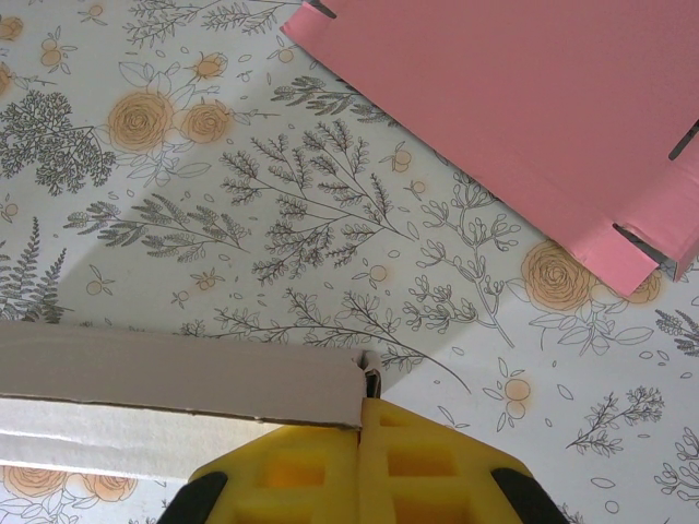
[request] Determine the displacement, expressed in the gripper frame, that brings the fingertips to the paper box at x=98, y=401. Reply in plain English.
[reply] Looks like 4.9 cm left, 1.4 cm up and 0.8 cm back.
[request] How far across, left or right, is the pink cardboard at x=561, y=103 from the jaws? Reply in plain English.
[reply] Roughly 11.4 cm right for the pink cardboard.
[request] vertical gripper-frame offset to the pink cardboard? Reply in plain English.
[reply] I'd say 5.3 cm up.
[request] remaining fingertip advance to the pink cardboard? Reply in plain English.
[reply] Something like 17.4 cm.
